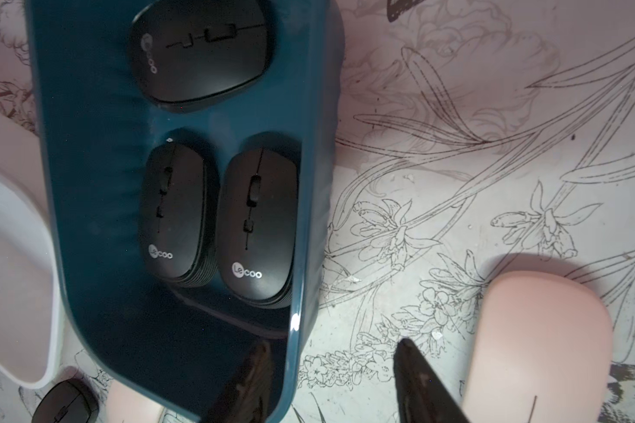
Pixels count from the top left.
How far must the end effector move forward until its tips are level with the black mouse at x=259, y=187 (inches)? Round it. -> 4 in
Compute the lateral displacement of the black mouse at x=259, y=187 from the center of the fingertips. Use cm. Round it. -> 4 cm left
